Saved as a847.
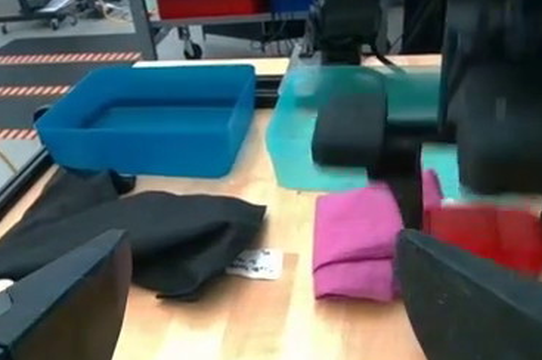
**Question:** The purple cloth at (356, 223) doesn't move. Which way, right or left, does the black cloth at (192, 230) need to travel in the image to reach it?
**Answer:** right

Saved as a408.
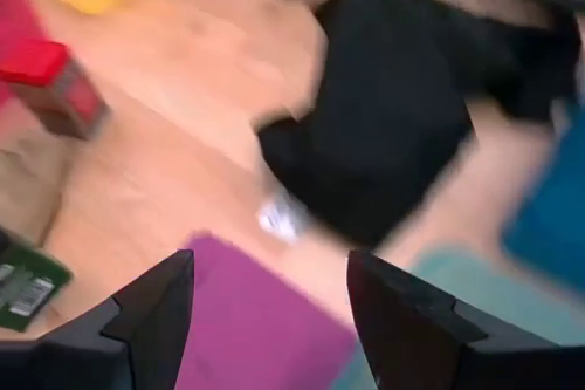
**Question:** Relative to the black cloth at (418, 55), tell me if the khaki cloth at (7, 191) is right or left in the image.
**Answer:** left

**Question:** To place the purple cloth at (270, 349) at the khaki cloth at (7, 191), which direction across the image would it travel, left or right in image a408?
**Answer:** left

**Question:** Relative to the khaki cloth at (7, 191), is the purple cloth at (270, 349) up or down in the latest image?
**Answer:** down

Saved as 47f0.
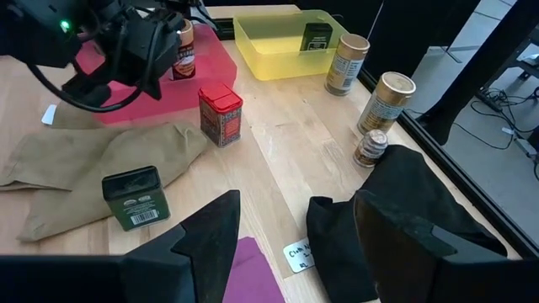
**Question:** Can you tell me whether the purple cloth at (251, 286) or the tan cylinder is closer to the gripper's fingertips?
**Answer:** the purple cloth

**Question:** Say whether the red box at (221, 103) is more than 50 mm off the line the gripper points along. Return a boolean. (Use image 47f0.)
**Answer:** true

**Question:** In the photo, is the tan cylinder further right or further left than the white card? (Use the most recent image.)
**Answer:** right

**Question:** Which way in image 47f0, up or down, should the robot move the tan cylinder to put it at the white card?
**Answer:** down

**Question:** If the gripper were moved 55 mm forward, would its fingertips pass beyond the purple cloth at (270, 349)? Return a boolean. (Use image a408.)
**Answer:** false

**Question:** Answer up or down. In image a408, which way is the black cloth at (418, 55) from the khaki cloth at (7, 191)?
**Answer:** up

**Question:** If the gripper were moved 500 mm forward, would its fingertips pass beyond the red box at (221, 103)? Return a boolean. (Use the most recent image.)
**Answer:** true

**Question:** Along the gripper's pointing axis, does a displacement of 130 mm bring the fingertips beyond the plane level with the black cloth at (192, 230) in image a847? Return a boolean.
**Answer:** false

